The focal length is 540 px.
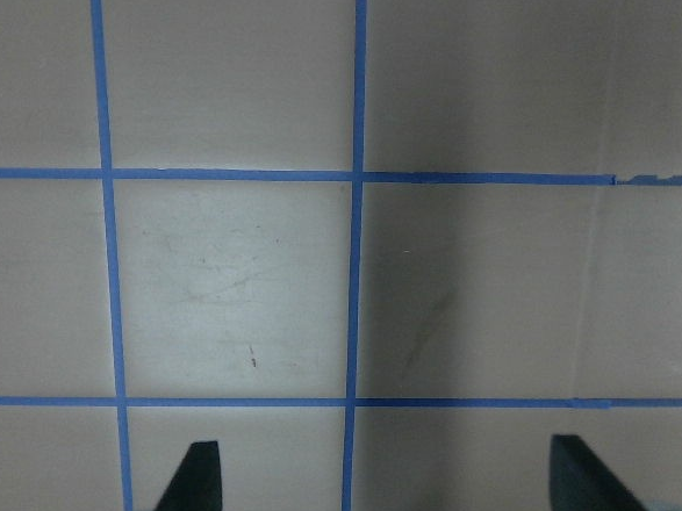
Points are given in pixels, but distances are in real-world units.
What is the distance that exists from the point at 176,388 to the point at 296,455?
0.488 ft

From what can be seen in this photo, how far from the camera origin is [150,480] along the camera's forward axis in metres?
0.584

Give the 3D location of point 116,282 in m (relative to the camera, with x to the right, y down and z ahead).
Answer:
(-0.224, 0.027, 0.538)

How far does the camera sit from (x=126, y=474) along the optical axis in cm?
58.2

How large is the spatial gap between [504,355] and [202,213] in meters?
0.344

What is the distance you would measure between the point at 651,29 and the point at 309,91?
326 mm

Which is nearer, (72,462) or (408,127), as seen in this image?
(408,127)

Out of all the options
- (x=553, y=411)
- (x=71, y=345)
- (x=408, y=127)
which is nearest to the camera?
(x=408, y=127)

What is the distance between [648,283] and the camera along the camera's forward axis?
0.558 metres

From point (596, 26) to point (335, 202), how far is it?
29.4 centimetres

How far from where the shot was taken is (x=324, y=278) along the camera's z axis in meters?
0.544

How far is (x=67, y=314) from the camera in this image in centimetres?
54.3

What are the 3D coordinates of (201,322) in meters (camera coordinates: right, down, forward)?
(-0.142, 0.068, 0.550)

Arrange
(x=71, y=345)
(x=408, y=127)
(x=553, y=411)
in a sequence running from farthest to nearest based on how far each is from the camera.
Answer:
(x=553, y=411), (x=71, y=345), (x=408, y=127)

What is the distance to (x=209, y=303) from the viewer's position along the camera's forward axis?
21.49 inches

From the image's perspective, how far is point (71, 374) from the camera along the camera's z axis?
0.556m

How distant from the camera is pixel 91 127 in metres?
0.506

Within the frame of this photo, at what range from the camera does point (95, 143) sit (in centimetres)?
50.9

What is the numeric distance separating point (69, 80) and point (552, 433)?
0.608 metres

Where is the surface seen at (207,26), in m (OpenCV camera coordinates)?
(-0.122, -0.209, 0.491)

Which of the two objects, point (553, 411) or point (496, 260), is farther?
point (553, 411)

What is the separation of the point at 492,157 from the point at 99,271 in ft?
1.321

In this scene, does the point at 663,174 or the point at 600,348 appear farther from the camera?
the point at 600,348
